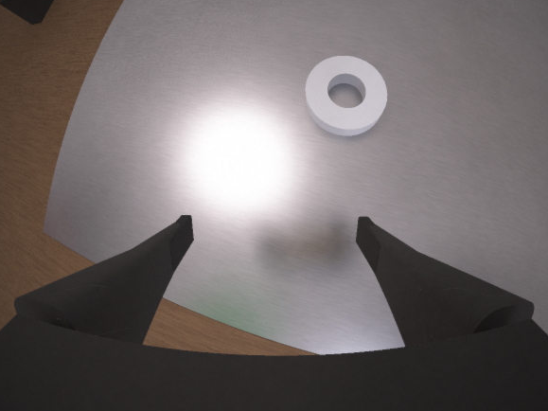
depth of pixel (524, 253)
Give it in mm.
Roughly 206 mm.
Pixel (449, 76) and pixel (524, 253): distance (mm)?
Best guess: 189 mm.
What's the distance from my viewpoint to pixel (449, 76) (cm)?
Looks like 22.3 cm.
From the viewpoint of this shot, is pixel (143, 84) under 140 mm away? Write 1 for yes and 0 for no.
0
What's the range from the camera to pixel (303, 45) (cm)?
Maybe 24.5 cm.
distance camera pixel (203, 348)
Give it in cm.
121.2 cm or so.
